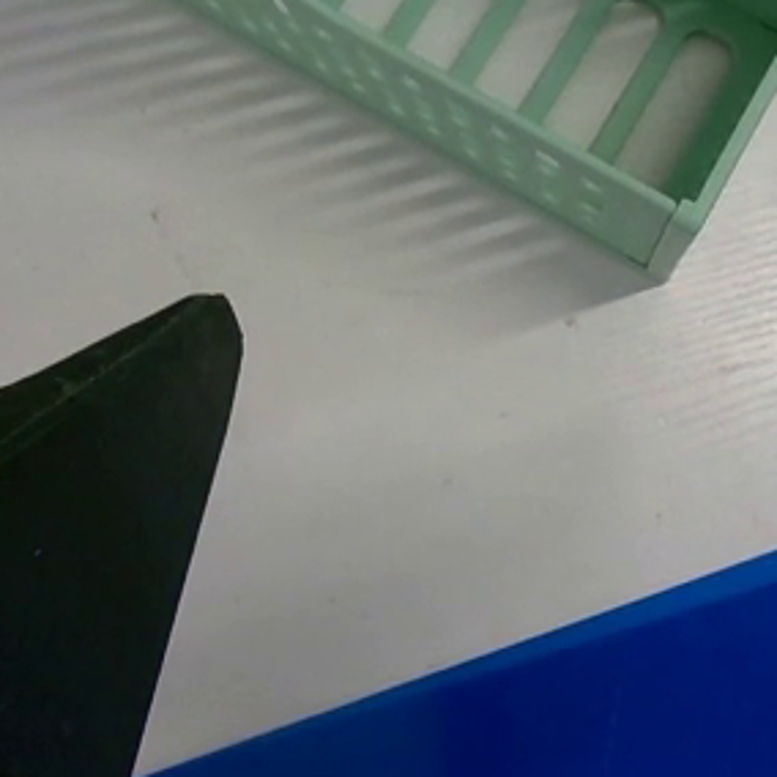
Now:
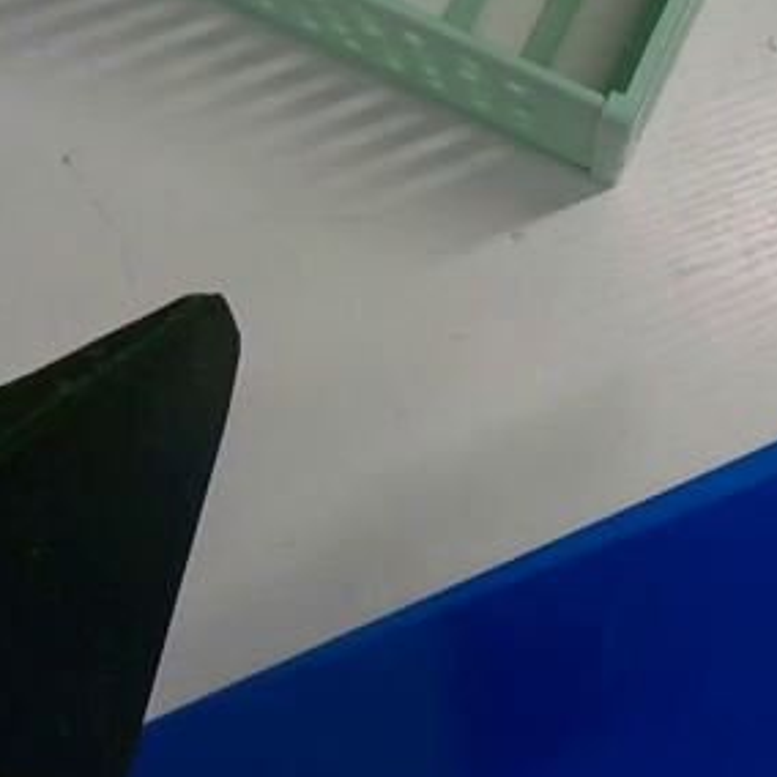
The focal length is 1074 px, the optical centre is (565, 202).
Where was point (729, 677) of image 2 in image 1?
[743, 769]
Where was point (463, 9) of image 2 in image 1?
[537, 104]
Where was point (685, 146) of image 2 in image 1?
[735, 249]
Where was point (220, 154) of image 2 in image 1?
[298, 221]
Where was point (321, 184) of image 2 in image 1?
[390, 257]
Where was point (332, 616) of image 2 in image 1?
[364, 675]
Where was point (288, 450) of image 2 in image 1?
[336, 508]
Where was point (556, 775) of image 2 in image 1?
out of view
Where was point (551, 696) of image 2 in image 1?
[569, 772]
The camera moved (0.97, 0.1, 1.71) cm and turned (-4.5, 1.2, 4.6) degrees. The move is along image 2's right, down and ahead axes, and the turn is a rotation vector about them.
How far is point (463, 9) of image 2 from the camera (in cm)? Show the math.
In image 1: (537, 104)
Lens distortion: small
Without the rotation = (537, 104) rotated by (4.5, -1.2, -4.6) degrees = (503, 22)
Disparity in x = 503 − 463 = 40 px
Pixels from centre = 503 − 565 = -62 px
Depth = (focal length × move right − pixels from centre × move ahead) ÷ disparity = (1074 × 0.97 − (-62) × 1.71) ÷ 40 = (1041.78 − (-106.02)) ÷ 40 = 1147.8 ÷ 40 = 28.7 cm
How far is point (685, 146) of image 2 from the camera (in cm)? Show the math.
In image 1: (735, 249)
Lens distortion: small
Without the rotation = (735, 249) rotated by (4.5, -1.2, -4.6) degrees = (712, 152)
Disparity in x = 712 − 685 = 27 px
Pixels from centre = 712 − 565 = 147 px
Depth = (focal length × move right − pixels from centre × move ahead) ÷ disparity = (1074 × 0.97 − 147 × 1.71) ÷ 27 = (1041.78 − 251.37) ÷ 27 = 790.41 ÷ 27 = 29.3 cm
